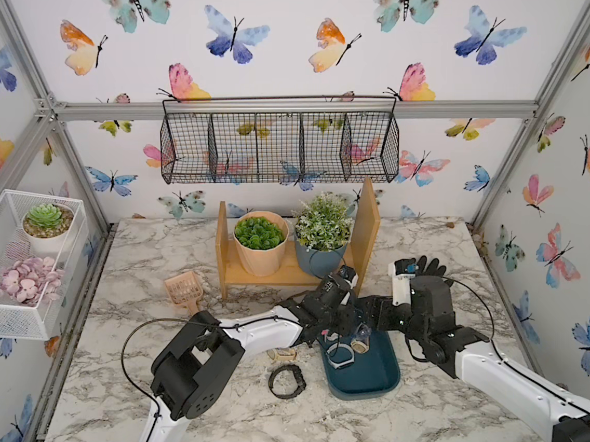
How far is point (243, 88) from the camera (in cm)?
94.2
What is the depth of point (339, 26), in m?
0.84
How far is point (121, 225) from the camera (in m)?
1.24
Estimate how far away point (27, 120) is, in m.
0.91
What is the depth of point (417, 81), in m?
0.93
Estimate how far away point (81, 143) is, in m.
1.04
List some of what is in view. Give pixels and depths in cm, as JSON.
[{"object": "pink artificial flowers", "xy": [32, 280], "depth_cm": 63.5}, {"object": "pink pot green plant", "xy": [260, 237], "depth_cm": 93.2}, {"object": "black watch", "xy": [301, 386], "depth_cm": 87.1}, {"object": "white pot succulent", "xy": [45, 226], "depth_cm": 72.6}]
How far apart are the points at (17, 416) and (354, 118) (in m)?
1.03
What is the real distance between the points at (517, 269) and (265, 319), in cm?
82.3
